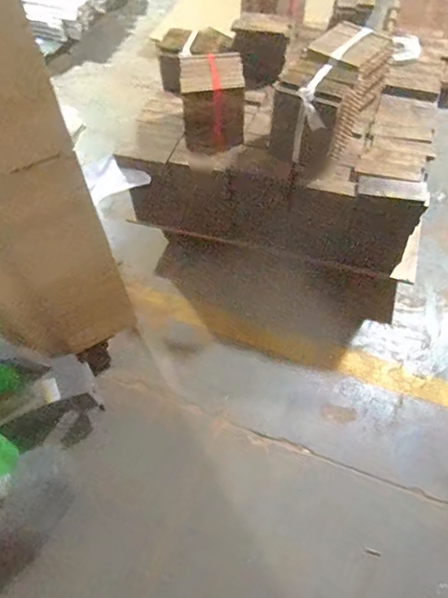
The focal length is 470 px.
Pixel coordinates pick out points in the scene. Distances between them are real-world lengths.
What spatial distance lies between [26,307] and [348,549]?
3.988ft

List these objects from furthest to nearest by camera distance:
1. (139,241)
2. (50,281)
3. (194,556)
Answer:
(139,241) > (194,556) > (50,281)

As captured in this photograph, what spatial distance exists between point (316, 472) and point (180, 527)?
1.531ft

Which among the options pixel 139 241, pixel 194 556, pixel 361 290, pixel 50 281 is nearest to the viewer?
pixel 50 281

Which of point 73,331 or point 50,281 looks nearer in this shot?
point 50,281

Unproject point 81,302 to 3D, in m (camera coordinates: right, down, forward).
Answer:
(-0.431, 0.011, 1.417)

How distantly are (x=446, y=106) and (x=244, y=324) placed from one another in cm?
146.6

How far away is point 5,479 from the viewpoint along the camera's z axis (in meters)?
1.160

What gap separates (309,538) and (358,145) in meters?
1.238

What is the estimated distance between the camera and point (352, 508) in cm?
147.9

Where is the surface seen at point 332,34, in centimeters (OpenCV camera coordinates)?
(35.1, -85.4, 151.9)

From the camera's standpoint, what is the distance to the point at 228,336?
1774mm

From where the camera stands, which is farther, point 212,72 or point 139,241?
point 139,241

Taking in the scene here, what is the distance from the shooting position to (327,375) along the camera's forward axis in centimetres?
161.2

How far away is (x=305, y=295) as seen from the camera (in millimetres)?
1629

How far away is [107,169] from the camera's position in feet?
5.482

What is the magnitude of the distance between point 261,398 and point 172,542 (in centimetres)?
53.2

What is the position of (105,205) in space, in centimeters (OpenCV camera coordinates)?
(-47.1, -37.1, 186.9)

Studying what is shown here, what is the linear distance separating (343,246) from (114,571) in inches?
48.34

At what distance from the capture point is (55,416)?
1.393 m

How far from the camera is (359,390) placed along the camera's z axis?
1.587 metres

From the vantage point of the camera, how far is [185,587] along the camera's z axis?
143.3 centimetres

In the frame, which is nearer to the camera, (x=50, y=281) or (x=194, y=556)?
(x=50, y=281)
